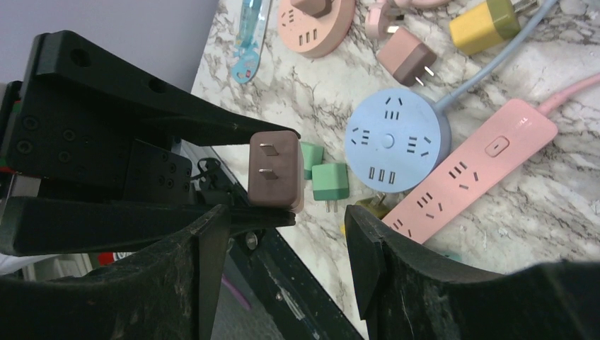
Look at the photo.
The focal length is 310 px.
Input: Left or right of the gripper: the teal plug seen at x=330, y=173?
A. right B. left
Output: A
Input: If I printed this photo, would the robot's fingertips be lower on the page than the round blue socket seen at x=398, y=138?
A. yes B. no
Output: A
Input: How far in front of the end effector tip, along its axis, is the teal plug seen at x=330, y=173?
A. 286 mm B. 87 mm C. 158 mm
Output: C
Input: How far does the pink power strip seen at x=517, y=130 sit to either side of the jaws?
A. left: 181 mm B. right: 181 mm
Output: B
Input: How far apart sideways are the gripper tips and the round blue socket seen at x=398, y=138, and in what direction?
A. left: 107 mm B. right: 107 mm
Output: B
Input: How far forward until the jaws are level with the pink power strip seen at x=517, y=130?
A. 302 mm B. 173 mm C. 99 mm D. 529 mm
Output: C
